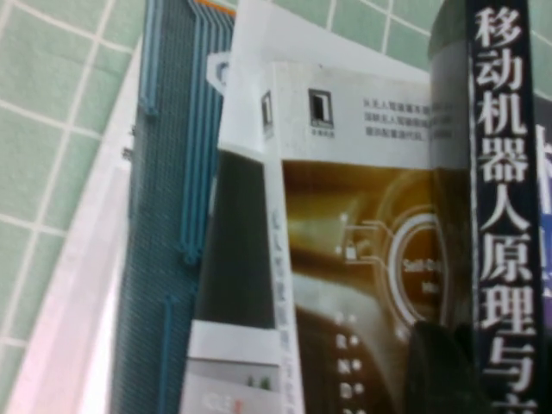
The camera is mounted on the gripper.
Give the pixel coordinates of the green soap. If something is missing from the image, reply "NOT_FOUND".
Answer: NOT_FOUND
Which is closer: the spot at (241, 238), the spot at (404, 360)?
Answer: the spot at (404, 360)
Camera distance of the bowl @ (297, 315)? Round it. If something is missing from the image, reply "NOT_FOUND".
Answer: NOT_FOUND
